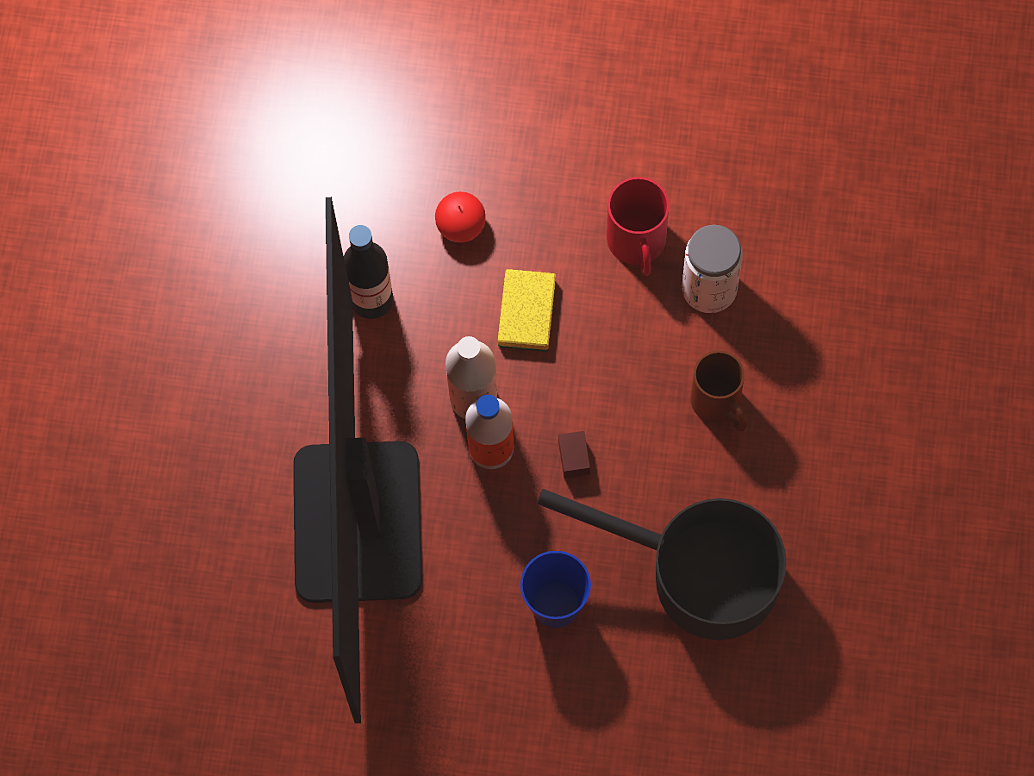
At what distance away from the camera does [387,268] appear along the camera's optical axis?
149.39 inches

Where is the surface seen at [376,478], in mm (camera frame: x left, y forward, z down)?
(190, 3821, 123)

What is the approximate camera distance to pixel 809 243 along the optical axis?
393.3 centimetres

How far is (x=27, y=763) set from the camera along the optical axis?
3.712 metres

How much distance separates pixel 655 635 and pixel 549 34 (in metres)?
0.895

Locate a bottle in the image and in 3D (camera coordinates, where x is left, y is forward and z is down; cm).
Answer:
[368, 274], at (19.8, 376.5, -15.1)

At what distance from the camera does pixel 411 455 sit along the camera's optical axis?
3831mm

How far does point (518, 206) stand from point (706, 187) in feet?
0.872

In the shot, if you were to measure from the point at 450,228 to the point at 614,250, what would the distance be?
23.0cm

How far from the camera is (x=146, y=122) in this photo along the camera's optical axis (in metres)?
4.010

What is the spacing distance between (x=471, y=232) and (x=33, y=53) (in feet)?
2.295

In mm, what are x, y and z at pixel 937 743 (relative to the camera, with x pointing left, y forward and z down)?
(-551, 3700, 465)

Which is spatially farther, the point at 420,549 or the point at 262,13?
the point at 262,13

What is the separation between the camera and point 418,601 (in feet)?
12.383

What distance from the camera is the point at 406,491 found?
381.4cm

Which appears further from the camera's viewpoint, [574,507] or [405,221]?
[405,221]

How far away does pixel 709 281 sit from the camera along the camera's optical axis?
3.783 m
